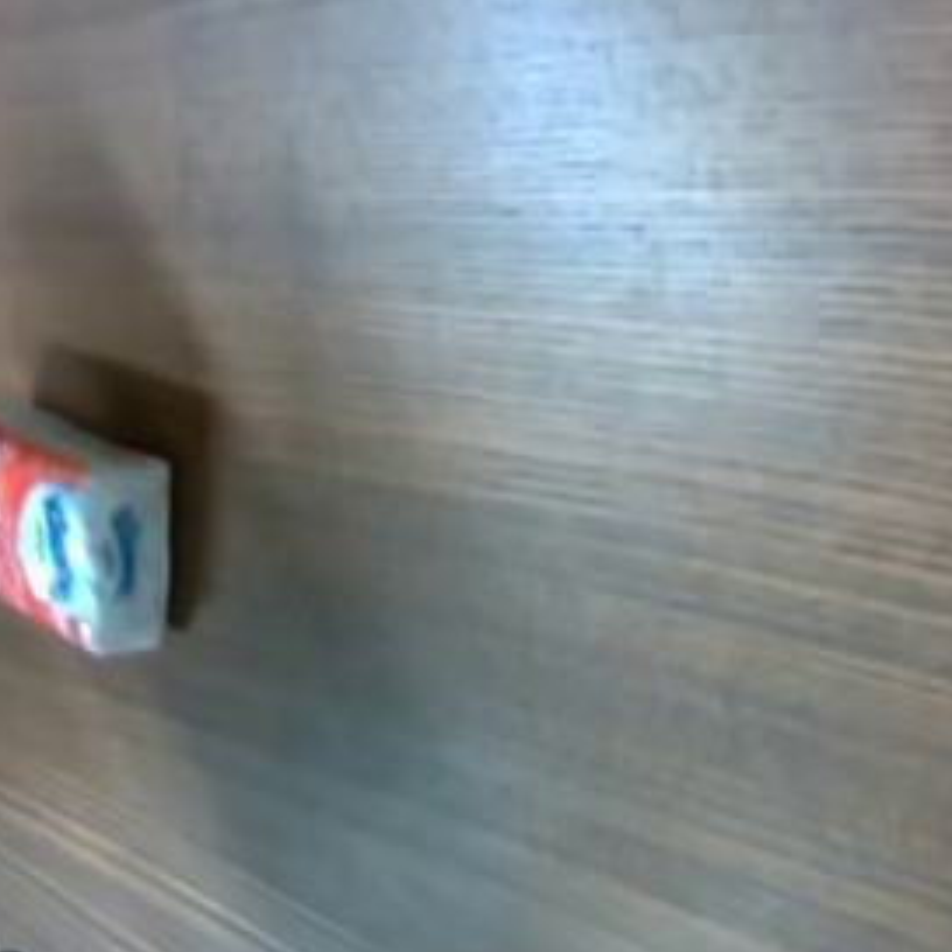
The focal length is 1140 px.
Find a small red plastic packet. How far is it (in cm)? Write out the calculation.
Location: (54, 502)
Edges: (52, 418), (52, 628)
Apparent size = 628 - 418 = 210 px
Actual size ≈ 5.8 cm
Depth = focal length × actual size / apparent size = 1140 × 5.8 / 210 = 31.5 cm
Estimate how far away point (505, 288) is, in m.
0.23
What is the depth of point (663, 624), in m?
0.23
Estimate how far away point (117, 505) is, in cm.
29.4
